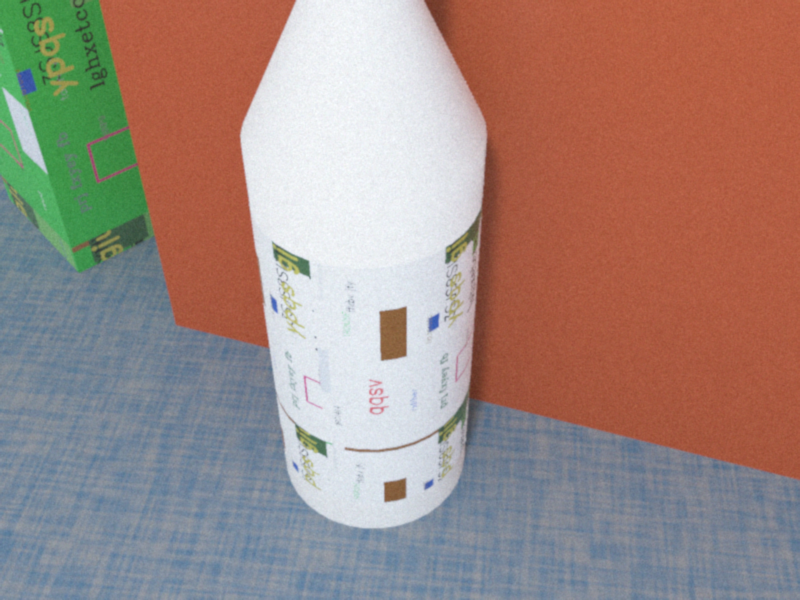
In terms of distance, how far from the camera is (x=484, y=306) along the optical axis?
1.100ft

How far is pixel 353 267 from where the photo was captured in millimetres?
247

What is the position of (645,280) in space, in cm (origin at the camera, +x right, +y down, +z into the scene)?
(7.7, -0.6, 30.5)

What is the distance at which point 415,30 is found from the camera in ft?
0.74

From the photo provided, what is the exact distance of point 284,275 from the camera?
0.26 m

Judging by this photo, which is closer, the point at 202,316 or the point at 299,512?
the point at 299,512

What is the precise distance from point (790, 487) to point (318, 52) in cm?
23.0

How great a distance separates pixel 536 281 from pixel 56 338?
0.651 feet

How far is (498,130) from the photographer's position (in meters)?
0.28

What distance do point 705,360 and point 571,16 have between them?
0.13 meters

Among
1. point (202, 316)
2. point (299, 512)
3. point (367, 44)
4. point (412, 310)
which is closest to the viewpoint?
point (367, 44)

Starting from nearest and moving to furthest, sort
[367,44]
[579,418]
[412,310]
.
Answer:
[367,44] → [412,310] → [579,418]

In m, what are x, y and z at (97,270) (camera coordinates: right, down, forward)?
(-0.131, -0.013, 0.422)

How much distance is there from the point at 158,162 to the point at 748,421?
0.724 feet

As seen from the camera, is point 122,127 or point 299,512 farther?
point 122,127

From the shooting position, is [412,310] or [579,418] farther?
[579,418]

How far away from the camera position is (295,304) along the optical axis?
0.867 feet

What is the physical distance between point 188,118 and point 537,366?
147 mm

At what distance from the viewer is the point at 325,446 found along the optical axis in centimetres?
30.3

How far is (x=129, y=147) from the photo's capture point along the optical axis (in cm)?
40.3

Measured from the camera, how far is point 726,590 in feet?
1.03

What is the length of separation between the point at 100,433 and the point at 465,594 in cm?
14.6

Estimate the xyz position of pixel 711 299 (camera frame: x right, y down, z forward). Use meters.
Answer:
(0.096, 0.000, 0.302)
